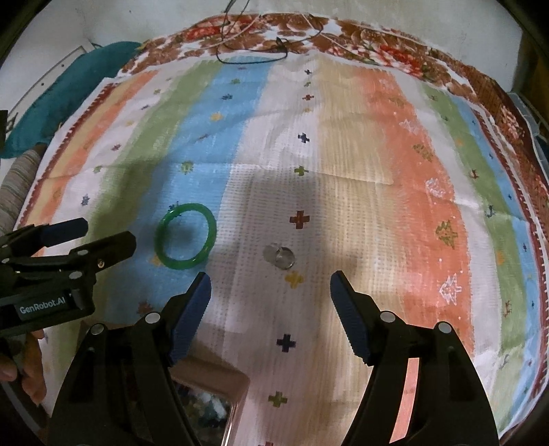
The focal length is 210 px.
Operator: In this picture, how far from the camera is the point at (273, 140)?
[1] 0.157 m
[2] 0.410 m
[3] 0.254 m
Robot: [3]
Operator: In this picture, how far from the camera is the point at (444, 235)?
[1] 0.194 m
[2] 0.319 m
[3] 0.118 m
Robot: [1]
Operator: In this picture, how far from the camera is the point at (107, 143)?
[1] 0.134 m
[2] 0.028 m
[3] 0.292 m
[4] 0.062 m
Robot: [3]
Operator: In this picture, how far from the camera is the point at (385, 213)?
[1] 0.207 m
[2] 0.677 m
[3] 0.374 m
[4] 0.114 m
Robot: [1]
